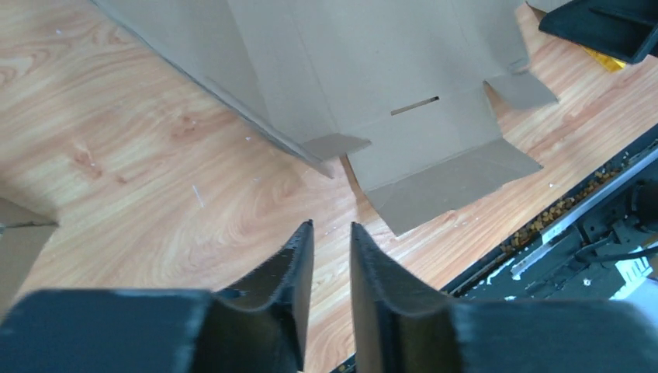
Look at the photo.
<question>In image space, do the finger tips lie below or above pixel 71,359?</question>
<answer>In the frame, the finger tips are above pixel 71,359.</answer>
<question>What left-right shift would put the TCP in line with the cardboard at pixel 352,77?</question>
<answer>Something like 0.7 in right.</answer>
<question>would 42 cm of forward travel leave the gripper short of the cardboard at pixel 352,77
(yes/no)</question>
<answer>no</answer>
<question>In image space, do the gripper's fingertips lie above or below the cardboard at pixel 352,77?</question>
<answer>The gripper's fingertips appear below the cardboard at pixel 352,77 in the photo.</answer>
